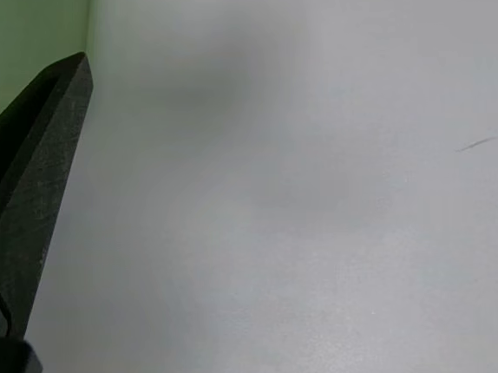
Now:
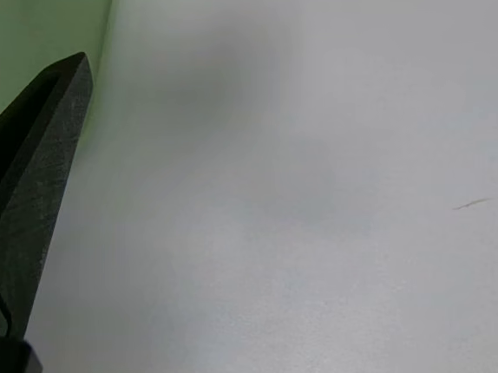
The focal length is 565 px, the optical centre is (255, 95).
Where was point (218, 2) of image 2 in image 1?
out of view
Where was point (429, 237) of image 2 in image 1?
[435, 186]
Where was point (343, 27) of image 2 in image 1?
out of view
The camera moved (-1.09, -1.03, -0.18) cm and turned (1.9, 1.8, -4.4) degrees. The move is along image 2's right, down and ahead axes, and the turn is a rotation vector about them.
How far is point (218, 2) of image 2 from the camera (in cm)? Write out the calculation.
Match in image 1: out of view, so can't triangulate
Depth by eye ≈ 29.3 cm
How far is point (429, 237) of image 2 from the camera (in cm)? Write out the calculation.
Match in image 1: (435, 186)
Lens distortion: small
With the camera's turn undone = (435, 186) rotated by (-1.9, -1.8, 4.4) degrees = (409, 217)
Shift in x = 409 − 429 = -20 px
Pixels from centre = 409 − 255 = 154 px
Depth = (focal length × move right − pixels from centre × move ahead) ÷ shift = (565 × (-1.09) − 154 × (-0.18)) ÷ (-20) = (-615.85 − (-27.72)) ÷ (-20) = -588.13 ÷ (-20) = 29.4 cm
